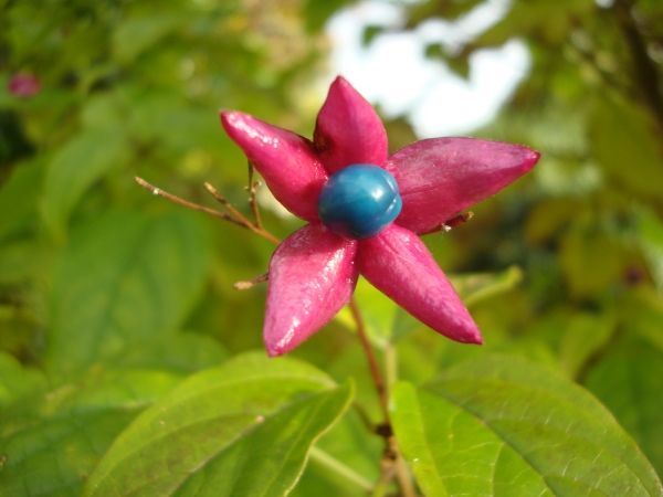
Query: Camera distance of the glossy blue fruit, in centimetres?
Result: 6.4
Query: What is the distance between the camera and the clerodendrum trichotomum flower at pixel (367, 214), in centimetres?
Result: 6.5
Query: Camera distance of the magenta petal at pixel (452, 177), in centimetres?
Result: 6.9
